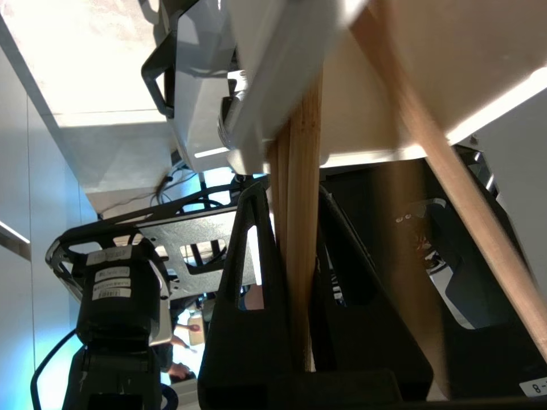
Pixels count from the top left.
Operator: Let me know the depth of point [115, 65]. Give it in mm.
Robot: 859 millimetres
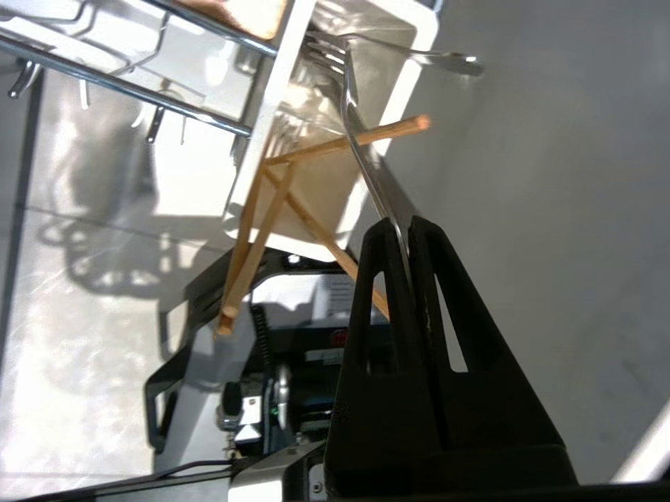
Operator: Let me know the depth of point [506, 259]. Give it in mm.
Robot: 219 millimetres
